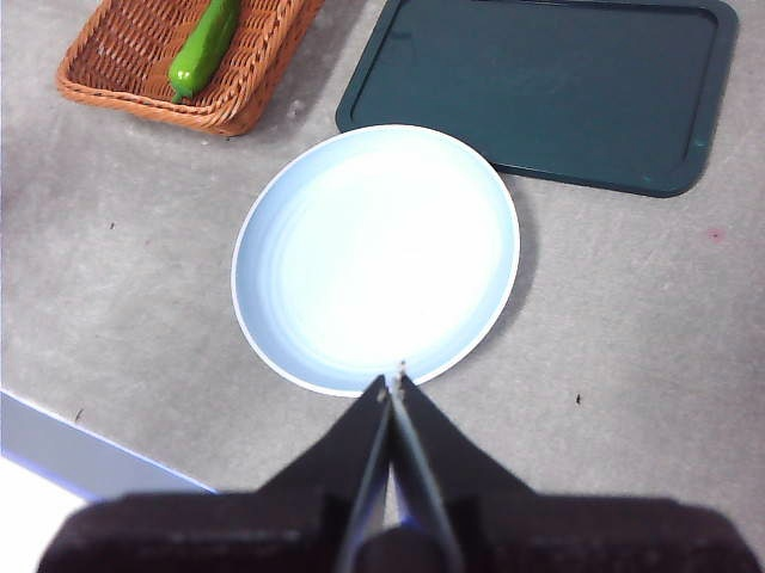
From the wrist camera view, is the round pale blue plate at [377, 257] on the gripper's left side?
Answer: Yes.
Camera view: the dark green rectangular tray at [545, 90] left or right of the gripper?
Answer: Right.
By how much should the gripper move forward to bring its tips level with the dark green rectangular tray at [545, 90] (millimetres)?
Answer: 314 millimetres.
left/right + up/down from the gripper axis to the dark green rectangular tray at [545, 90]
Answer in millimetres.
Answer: Right 112 millimetres / up 62 millimetres.
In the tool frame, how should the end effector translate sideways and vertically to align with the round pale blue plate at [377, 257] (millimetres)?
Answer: Left 11 millimetres / down 48 millimetres.
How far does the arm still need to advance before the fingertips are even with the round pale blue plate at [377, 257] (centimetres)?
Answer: 25.9 centimetres.
